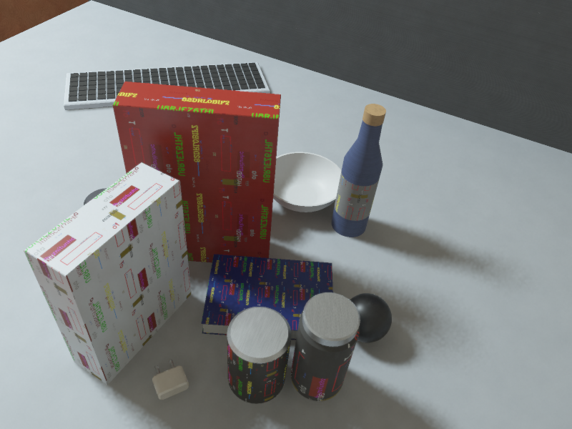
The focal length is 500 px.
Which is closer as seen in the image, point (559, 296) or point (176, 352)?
point (176, 352)

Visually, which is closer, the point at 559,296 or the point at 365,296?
the point at 365,296

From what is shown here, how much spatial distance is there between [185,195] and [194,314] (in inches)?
6.73

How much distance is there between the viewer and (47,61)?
1164 mm

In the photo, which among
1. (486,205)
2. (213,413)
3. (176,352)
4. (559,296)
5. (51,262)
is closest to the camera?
(51,262)

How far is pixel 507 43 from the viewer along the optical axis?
3.220ft

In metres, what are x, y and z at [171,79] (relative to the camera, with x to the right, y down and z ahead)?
(-0.254, -0.300, 1.115)

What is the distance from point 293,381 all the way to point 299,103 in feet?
2.19

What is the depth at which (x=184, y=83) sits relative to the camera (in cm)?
110.8

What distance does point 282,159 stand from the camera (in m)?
0.91

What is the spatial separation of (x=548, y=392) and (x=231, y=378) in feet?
1.38

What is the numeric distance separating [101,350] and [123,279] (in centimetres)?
9.4

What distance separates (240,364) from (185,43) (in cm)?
95.3

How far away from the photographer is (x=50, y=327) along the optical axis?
2.227ft

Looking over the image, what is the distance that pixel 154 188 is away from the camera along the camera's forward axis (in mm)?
565

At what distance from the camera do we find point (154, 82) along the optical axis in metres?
1.10

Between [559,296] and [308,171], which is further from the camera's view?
[308,171]

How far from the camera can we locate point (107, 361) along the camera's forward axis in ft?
1.98

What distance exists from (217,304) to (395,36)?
0.71 m

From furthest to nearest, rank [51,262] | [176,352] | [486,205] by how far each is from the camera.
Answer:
[486,205]
[176,352]
[51,262]

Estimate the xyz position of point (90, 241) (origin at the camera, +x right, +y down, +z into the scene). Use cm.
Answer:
(-19.7, 2.7, 50.3)

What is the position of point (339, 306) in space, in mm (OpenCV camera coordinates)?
(60, 103, 561)

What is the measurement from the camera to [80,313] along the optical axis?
0.52 meters
